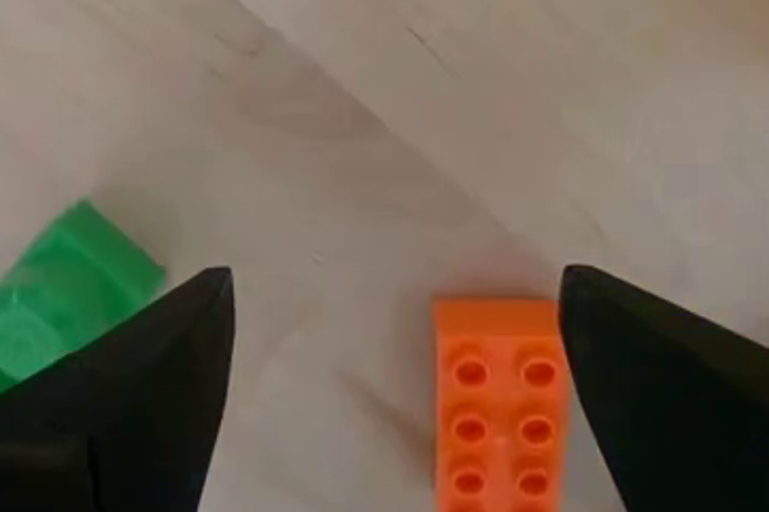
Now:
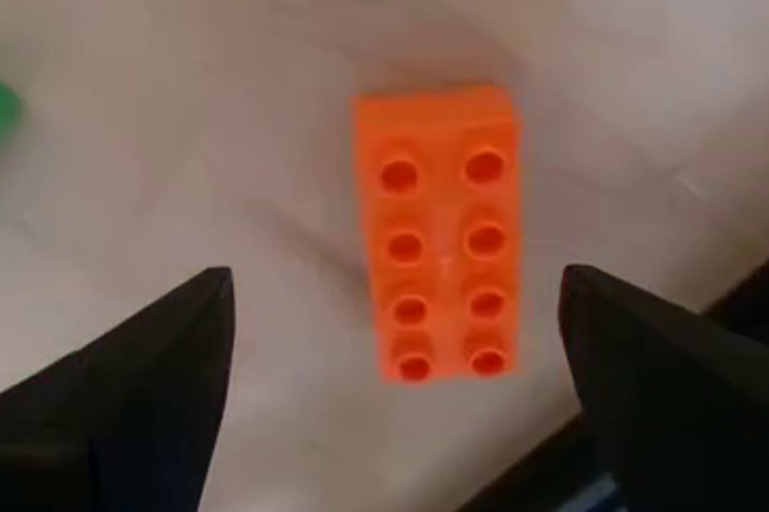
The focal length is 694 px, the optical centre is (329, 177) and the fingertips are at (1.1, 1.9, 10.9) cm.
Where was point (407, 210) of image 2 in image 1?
[474, 399]
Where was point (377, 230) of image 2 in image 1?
[447, 413]
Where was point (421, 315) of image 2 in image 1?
[478, 487]
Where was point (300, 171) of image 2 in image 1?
[385, 352]
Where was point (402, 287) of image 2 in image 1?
[464, 462]
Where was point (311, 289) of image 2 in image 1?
[383, 452]
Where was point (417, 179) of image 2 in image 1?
[484, 376]
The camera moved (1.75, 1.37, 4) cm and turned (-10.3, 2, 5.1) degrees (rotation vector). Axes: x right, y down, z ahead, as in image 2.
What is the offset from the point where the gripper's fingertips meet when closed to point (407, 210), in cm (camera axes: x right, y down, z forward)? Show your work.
Same point in image 1: (474, 399)
Lens distortion: small
With the camera's turn undone = (474, 399) rotated by (10.3, -2, -5.1) degrees = (457, 255)
Parallax in x = 457 - 407 = 50 px
Pixels from centre = 457 - 329 = 128 px
Depth = (focal length * move right - pixels from centre * move ahead) / parallax = (694 * 1.75 - 128 * 4) / 50 = (1214.5 - 512) / 50 = 702.5 / 50 = 14.1 cm
Right of the camera = (x - centre x) * depth / focal length = (407 - 329) * 14.1 / 694 = 1.6 cm
Down from the camera = (y - centre y) * depth / focal length = (210 - 177) * 14.1 / 694 = 0.7 cm
Offset = (right, down, depth) - fingertips = (1.6, 0.7, 14.1) - (1.1, 1.9, 10.9) = (0.5, -1.2, 3.2) cm
Is that point where the fingertips would close? no
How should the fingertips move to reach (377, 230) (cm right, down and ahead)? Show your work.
Same point in image 1: (447, 413)
Lens distortion: small
With the camera's turn undone = (447, 413) rotated by (10.3, -2, -5.1) degrees = (432, 270)
Parallax in x = 432 - 377 = 55 px
Pixels from centre = 432 - 329 = 103 px
Depth = (focal length * move right - pixels from centre * move ahead) / parallax = (694 * 1.75 - 103 * 4) / 55 = (1214.5 - 412) / 55 = 802.5 / 55 = 14.6 cm
Right of the camera = (x - centre x) * depth / focal length = (377 - 329) * 14.6 / 694 = 1.0 cm
Down from the camera = (y - centre y) * depth / focal length = (230 - 177) * 14.6 / 694 = 1.1 cm
Offset = (right, down, depth) - fingertips = (1.0, 1.1, 14.6) - (1.1, 1.9, 10.9) = (-0.1, -0.8, 3.7) cm
Is that point where the fingertips would close? no
